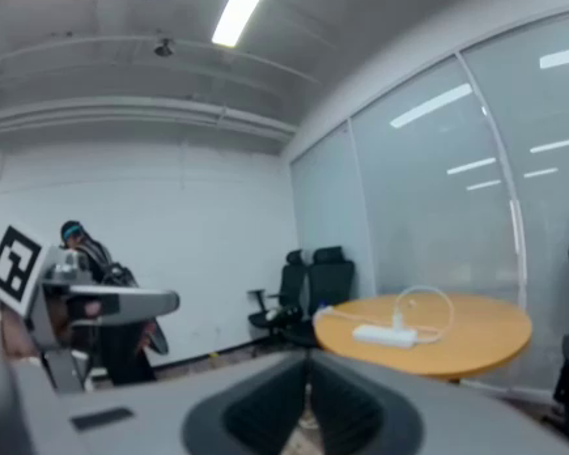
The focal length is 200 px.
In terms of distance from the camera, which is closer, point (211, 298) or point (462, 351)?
point (462, 351)

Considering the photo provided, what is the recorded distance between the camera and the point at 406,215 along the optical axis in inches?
51.21

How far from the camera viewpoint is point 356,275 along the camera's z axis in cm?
171.5

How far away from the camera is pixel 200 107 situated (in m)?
1.915

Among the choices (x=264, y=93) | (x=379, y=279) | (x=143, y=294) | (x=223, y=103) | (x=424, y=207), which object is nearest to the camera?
(x=143, y=294)

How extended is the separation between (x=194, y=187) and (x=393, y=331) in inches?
95.15

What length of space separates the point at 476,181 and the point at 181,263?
2.689 metres

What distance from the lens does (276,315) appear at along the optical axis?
6.202 ft

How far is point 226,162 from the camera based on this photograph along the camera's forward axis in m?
2.533

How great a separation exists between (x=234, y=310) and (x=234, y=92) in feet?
9.682

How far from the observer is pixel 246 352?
2.046 meters

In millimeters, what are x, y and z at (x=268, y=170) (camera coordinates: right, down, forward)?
(-227, -806, 2783)

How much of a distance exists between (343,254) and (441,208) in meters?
0.944

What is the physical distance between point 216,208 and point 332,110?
172.0cm

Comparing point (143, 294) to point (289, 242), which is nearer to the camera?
point (143, 294)

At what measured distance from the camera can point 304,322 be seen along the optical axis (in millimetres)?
1779

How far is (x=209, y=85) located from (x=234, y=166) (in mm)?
1231

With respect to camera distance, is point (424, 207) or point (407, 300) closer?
point (407, 300)

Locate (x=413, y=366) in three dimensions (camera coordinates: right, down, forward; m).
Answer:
(0.342, 0.366, 0.374)

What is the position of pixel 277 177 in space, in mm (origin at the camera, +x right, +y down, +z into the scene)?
(-98, -723, 2824)

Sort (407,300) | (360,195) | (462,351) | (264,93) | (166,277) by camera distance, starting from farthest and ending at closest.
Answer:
(264,93) > (166,277) > (360,195) > (407,300) > (462,351)

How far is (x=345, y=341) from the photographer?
61.6cm

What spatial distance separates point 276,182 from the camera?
9.164 feet
